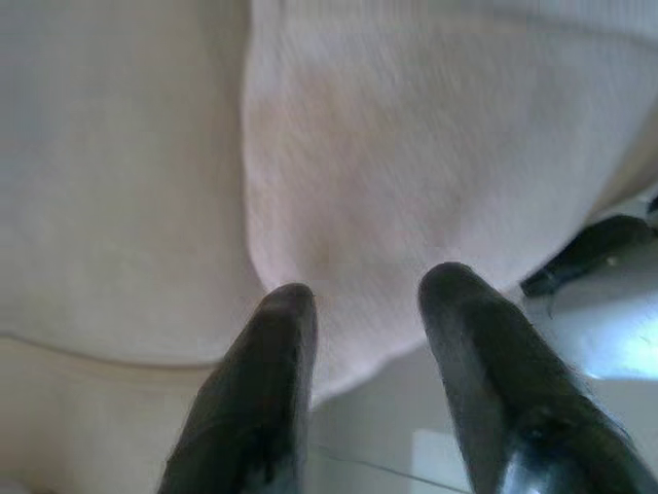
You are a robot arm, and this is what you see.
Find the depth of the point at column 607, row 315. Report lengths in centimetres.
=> ~26.4 centimetres
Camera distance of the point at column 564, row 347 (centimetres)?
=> ~30.5 centimetres
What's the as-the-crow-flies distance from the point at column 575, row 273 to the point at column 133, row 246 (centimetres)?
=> ~31.2 centimetres
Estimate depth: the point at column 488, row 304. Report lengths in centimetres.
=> ~7.7 centimetres
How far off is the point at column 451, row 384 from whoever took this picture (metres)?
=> ~0.082 metres
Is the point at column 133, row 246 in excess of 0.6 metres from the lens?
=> no
